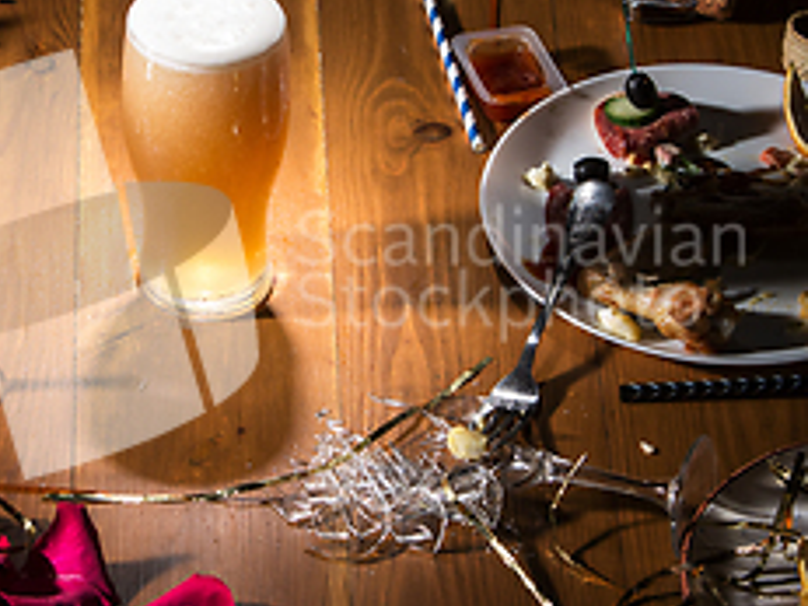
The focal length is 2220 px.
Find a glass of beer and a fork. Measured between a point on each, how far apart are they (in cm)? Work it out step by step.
Glass of beer: pixel (204, 138), depth ≈ 102.7 cm
Fork: pixel (575, 239), depth ≈ 107.2 cm
Difference in the image plane ≈ 18.5 cm
Depth difference = 107.2 - 102.7 = 4.5 cm
Total distance = √(difference in the image plane² + depth difference²) = √(18.5² + 4.5²) = 19.0 cm
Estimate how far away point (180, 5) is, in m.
1.02
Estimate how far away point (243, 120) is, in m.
1.02
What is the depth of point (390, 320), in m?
1.10
